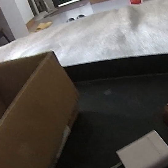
Point (79, 22) lies at roughly seventy-two centimetres from the camera.
The black tray located at (142, 62) lies at roughly thirty-one centimetres from the camera.
The white plug adapter located at (145, 156) lies at roughly nineteen centimetres from the camera.
Point (43, 0) lies at roughly three hundred twenty-eight centimetres from the camera.
